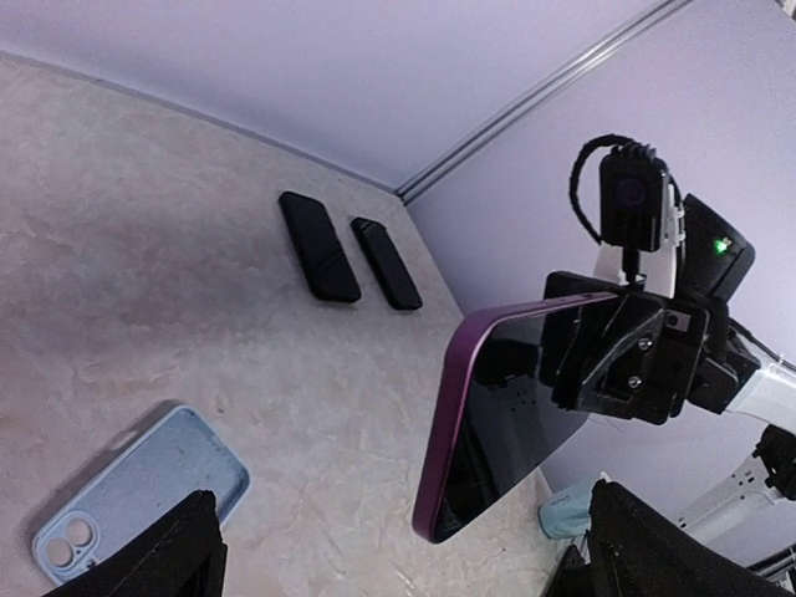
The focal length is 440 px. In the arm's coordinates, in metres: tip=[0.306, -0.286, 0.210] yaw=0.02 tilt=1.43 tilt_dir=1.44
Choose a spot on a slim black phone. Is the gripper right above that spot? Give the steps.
Slim black phone: pixel (316, 243)
Going straight down, the gripper lands at: (135, 585)
Offset right in the image ≈ 0.053 m
Offset up in the image ≈ 0.397 m
Image right, in the arm's axes = (cos(yaw), sin(yaw)) = (cos(0.02), sin(0.02)) = (1.000, 0.020)
Image up, in the arm's axes = (-sin(yaw), cos(yaw)) = (-0.020, 1.000)
Move = offset right * image right + offset up * image up = 0.053 * (1.000, 0.020) + 0.397 * (-0.020, 1.000) = (0.045, 0.398) m
Goal = tip + move = (0.306, -0.286) + (0.045, 0.398) = (0.351, 0.112) m
Length of the move = sqrt(0.045^2 + 0.398^2) = 0.401 m
Lined up (within 0.02 m)? 0.401 >= 0.02, so no
